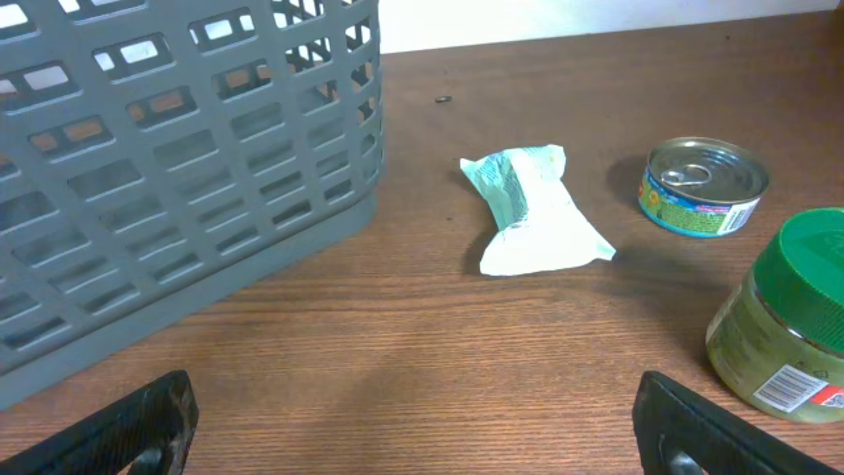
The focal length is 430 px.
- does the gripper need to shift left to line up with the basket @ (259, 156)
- Yes.
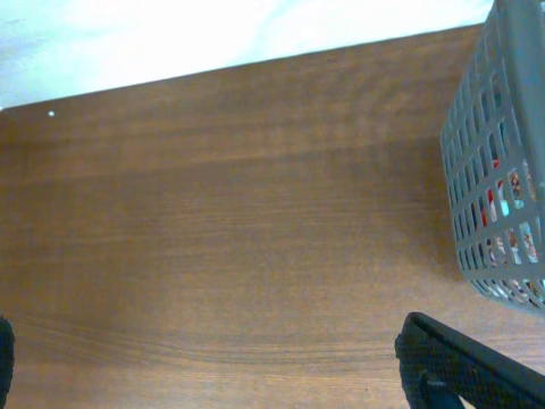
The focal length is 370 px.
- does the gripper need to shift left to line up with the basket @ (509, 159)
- No.
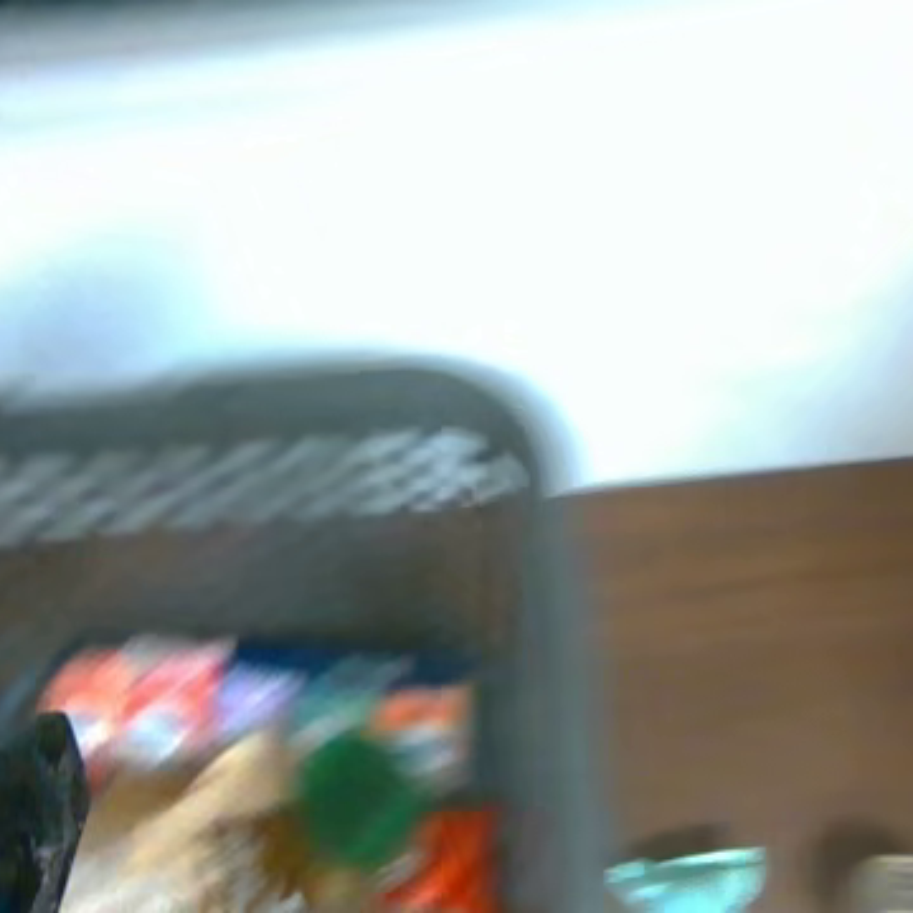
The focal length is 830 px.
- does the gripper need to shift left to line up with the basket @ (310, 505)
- Yes.
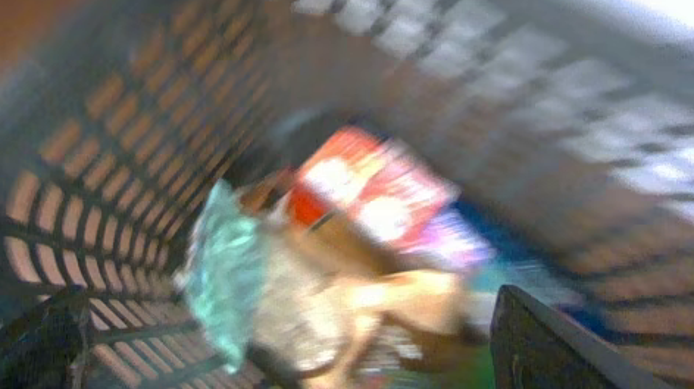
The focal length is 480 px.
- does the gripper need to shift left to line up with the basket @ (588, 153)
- No.
